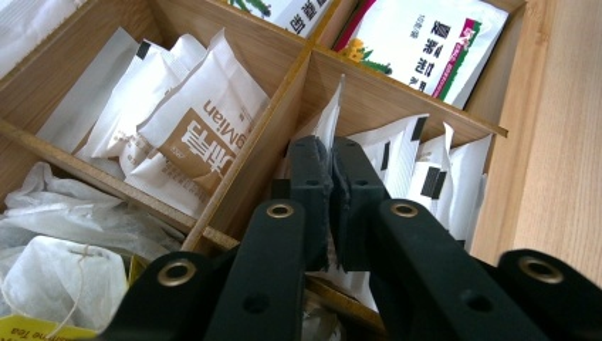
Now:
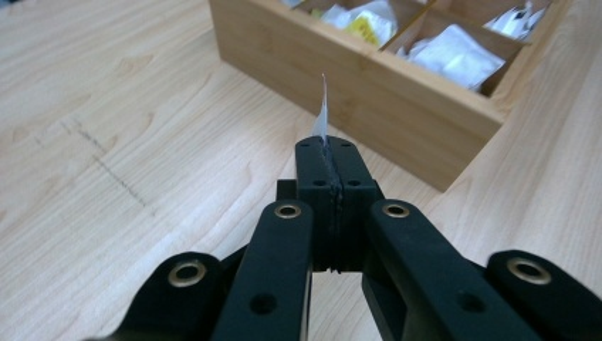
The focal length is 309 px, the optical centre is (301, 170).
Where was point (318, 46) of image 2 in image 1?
out of view
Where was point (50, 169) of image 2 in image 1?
out of view
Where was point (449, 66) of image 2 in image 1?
out of view
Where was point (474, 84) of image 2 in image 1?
out of view
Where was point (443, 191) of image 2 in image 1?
out of view
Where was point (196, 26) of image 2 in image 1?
out of view
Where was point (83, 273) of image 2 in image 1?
out of view
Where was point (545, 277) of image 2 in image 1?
on the gripper
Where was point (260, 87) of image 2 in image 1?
out of view
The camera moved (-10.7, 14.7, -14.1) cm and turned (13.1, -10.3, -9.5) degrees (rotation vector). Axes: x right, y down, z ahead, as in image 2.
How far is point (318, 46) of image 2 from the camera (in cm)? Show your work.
In image 1: out of view, so can't triangulate
Depth by eye ≈ 20.4 cm
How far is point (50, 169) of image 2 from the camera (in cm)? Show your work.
In image 1: out of view, so can't triangulate
Depth by eye ≈ 21.8 cm
